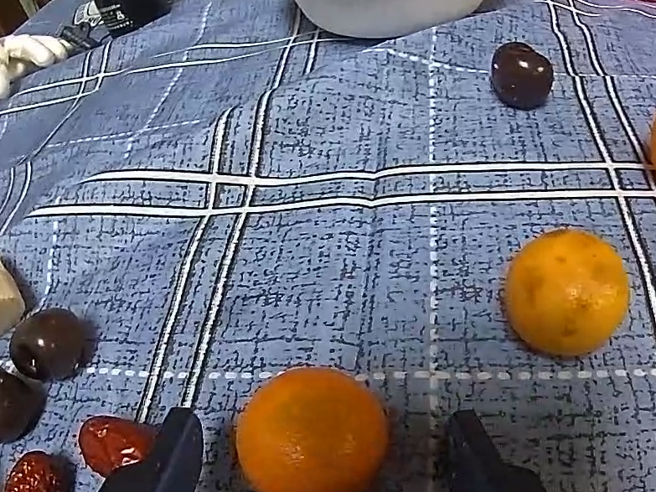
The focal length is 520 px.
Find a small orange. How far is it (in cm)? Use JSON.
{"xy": [310, 434], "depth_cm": 10.6}
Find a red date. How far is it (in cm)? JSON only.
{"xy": [110, 442], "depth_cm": 12.7}
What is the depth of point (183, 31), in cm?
32.5
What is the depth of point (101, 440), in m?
0.129
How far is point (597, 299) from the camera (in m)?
0.110
